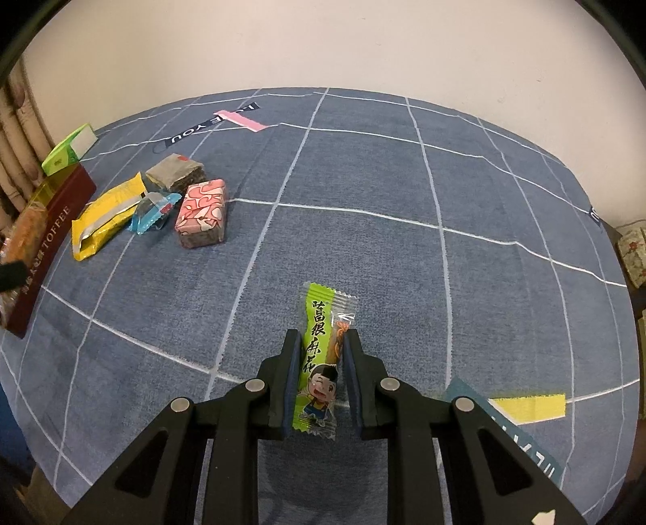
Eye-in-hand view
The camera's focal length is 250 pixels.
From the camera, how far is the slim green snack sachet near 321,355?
11.0 centimetres
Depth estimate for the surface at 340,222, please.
16.9 centimetres
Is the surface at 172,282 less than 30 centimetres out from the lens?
Yes
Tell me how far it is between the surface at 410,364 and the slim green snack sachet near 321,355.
4.9 centimetres
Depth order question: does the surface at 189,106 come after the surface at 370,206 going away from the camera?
Yes
